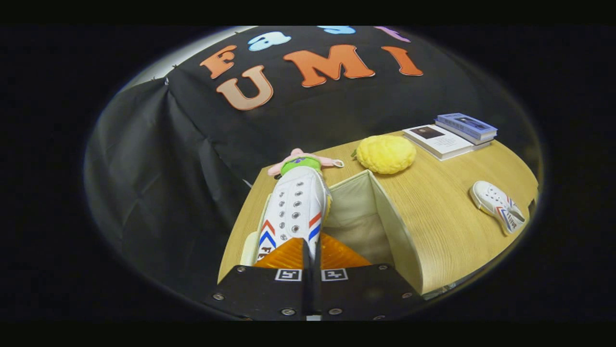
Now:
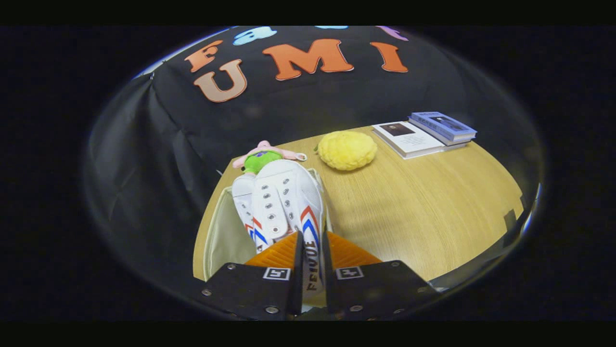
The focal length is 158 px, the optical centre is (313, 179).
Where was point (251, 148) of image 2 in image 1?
[284, 156]
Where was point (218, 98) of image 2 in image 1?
[244, 106]
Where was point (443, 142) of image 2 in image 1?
[472, 142]
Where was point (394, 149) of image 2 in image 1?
[429, 151]
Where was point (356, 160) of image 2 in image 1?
[400, 162]
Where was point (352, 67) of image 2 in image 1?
[373, 73]
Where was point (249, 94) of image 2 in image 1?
[276, 101]
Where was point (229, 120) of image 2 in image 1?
[257, 129]
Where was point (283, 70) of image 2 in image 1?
[308, 76]
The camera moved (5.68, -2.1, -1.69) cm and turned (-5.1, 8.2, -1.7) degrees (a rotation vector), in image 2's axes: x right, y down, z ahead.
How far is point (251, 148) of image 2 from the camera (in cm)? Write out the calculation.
Match in image 1: (284, 156)
Lens distortion: too large to triangulate
Depth ≈ 84.2 cm
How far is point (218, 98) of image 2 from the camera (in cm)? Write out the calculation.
Match in image 1: (244, 106)
Lens distortion: too large to triangulate
Depth ≈ 59.6 cm
